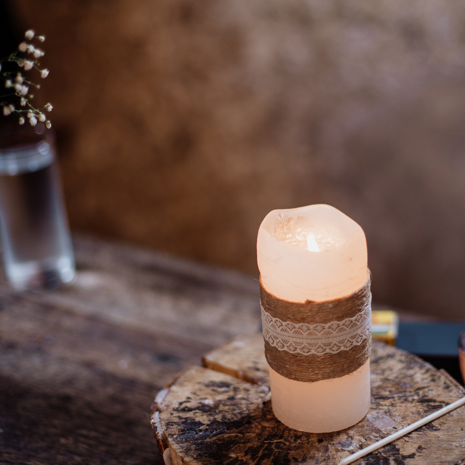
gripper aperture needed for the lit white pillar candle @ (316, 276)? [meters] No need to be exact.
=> 0.06
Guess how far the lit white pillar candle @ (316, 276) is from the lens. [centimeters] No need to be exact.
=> 51
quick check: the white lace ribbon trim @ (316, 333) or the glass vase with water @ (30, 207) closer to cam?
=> white lace ribbon trim
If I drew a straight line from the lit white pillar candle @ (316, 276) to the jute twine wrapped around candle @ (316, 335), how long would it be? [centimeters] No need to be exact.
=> 4
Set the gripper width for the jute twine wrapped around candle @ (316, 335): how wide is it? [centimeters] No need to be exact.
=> 7
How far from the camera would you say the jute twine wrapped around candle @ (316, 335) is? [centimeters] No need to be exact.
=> 52
